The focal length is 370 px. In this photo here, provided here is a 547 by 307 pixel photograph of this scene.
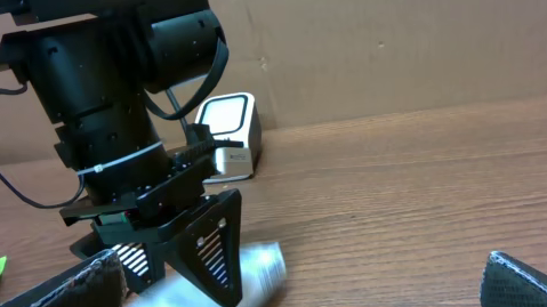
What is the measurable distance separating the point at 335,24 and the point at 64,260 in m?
0.488

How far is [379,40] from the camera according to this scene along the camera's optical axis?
0.566 metres

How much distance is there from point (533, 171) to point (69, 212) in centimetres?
45.2

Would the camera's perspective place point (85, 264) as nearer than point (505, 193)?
Yes

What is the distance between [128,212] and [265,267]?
5.28 inches

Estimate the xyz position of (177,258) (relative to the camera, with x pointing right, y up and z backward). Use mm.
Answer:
(-54, -60, -220)

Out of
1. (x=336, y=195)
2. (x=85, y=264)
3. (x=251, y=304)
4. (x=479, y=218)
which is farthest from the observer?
(x=336, y=195)

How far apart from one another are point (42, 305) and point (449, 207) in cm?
38.4

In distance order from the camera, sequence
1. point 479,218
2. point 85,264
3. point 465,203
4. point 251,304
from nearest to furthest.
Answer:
point 85,264 < point 251,304 < point 479,218 < point 465,203

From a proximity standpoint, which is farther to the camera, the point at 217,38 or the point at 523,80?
the point at 523,80

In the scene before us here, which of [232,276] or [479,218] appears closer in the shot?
[232,276]

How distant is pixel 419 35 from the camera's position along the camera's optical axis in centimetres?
55.0

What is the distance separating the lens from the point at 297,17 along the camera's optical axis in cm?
57.6

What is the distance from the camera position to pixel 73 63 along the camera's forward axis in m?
0.217

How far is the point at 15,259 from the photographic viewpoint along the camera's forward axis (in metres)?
0.489

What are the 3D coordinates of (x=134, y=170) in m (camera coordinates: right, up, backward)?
(-0.086, -0.010, -0.237)

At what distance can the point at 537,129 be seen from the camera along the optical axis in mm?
468

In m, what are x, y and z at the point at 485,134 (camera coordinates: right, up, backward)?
(0.295, 0.027, -0.490)

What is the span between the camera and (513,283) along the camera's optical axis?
0.256ft

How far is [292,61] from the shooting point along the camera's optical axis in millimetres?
609

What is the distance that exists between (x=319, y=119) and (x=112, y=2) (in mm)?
465

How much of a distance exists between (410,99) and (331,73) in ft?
0.456

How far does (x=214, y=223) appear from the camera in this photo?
238mm
